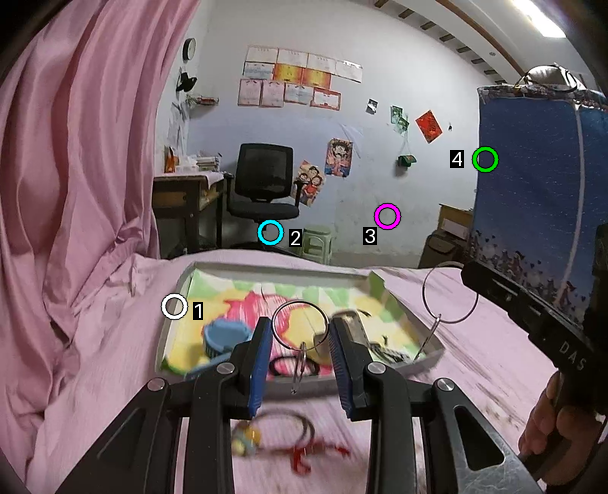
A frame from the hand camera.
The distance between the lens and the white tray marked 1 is 26 centimeters.
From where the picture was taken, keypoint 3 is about 236 centimeters away.
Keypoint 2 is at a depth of 218 centimeters.
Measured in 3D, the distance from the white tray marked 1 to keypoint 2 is 195 centimeters.
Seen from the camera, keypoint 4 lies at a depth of 100 centimeters.
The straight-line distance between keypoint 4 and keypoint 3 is 138 centimeters.
